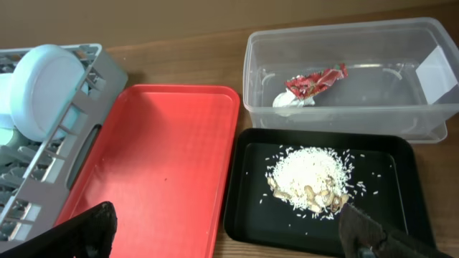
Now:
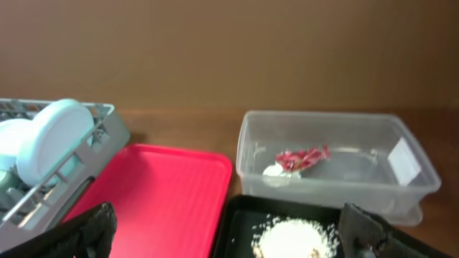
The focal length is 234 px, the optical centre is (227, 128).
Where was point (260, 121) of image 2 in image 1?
[267, 43]
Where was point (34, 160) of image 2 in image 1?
[30, 117]
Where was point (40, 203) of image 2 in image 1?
[54, 157]
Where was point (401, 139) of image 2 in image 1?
[438, 47]
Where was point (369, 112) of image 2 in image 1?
[397, 15]
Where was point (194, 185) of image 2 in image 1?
[202, 121]
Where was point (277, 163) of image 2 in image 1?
[288, 90]
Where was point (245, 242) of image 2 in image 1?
[259, 173]
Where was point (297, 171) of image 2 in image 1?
[311, 97]
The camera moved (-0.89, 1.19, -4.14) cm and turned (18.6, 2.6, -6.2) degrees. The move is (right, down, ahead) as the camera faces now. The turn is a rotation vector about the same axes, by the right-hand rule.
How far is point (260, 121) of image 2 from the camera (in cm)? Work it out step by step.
Same point in image 1: (267, 43)
Lens distortion: small
Corrected for the turn = (267, 43) rotated by (-18.6, -2.6, 6.2) degrees = (259, 126)
Disparity in y = 126 - 121 = 5 px, too small to triangulate
Depth by eye: about 52.2 cm
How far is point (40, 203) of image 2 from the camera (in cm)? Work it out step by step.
Same point in image 1: (54, 157)
Lens distortion: small
Corrected for the turn = (54, 157) rotated by (-18.6, -2.6, 6.2) degrees = (14, 220)
Disparity in x = 14 - 40 = -26 px
Pixels from centre = 14 - 227 = -213 px
Depth = (focal length * move right - pixels from centre * move ahead) / disparity = (234 * (-0.89) - (-213) * (-4.14)) / (-26) = (-208.26 - 881.82) / (-26) = -1090.08 / (-26) = 41.9 cm
